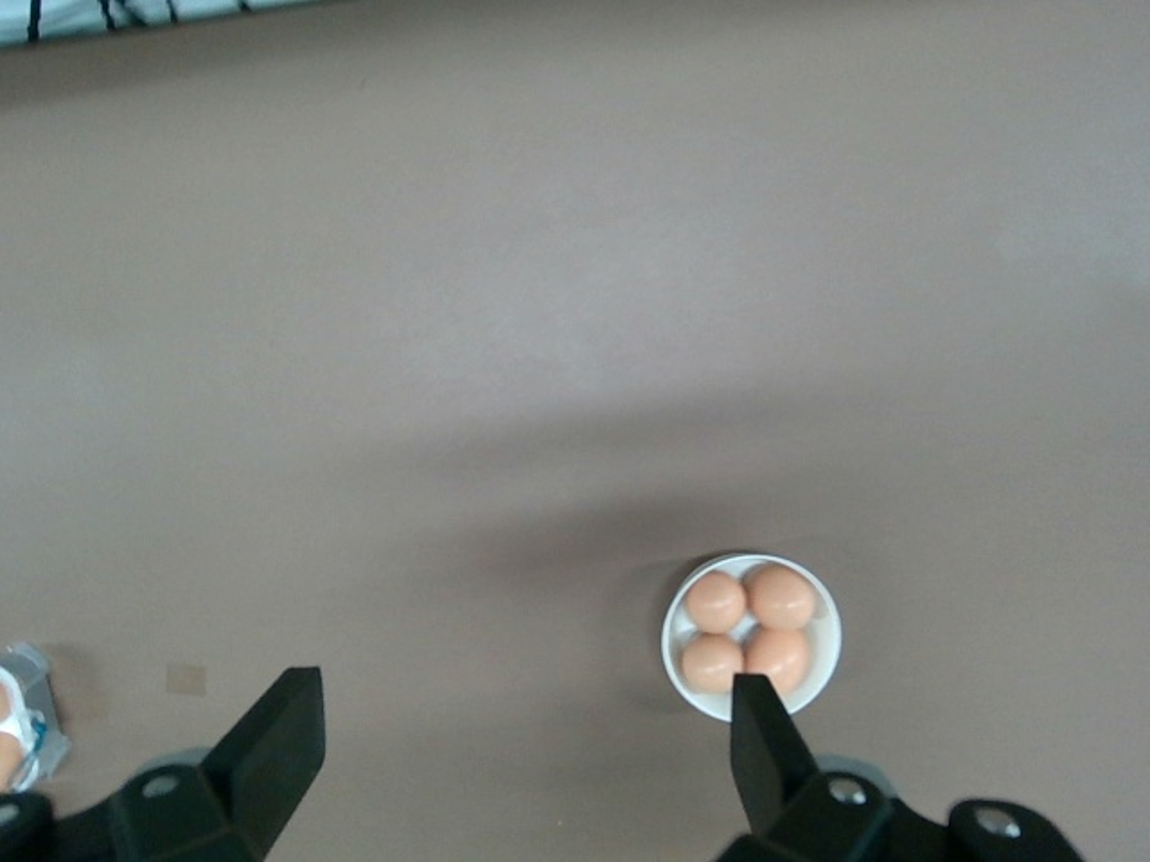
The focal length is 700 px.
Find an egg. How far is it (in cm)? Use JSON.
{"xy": [716, 597], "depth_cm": 46.1}
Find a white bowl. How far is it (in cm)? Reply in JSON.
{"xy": [823, 629], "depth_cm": 47.9}
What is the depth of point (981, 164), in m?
0.484
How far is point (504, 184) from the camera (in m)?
0.486
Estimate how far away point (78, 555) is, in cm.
51.2
